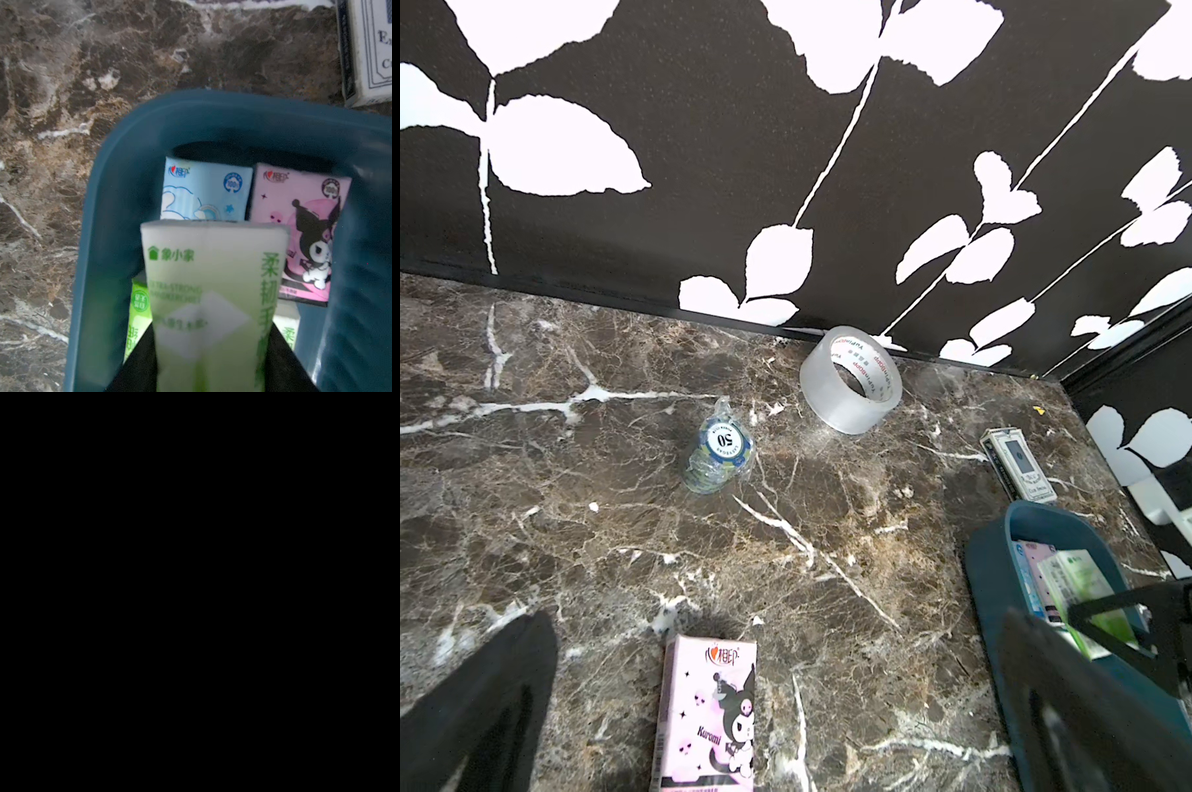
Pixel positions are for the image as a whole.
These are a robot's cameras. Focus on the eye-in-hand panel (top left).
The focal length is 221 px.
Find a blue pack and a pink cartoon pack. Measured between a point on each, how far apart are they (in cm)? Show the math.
Blue pack: at (203, 189), depth ≈ 12.9 cm
Pink cartoon pack: at (298, 231), depth ≈ 12.5 cm
Gap across the image ≈ 5.8 cm
Depth gap = 12.9 − 12.5 = 0.4 cm
Straight-line distance = √(gap across the image² + depth gap²) = √(5.8² + 0.4²) = 5.8 cm
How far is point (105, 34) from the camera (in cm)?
16.0
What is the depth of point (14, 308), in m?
0.183
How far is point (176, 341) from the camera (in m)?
0.073
